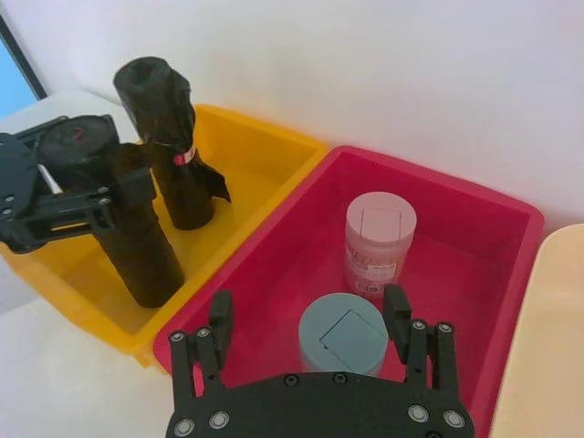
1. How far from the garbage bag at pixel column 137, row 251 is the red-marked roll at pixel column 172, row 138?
0.095 m
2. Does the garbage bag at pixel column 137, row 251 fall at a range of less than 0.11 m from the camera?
no
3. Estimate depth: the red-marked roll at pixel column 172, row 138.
0.287 m
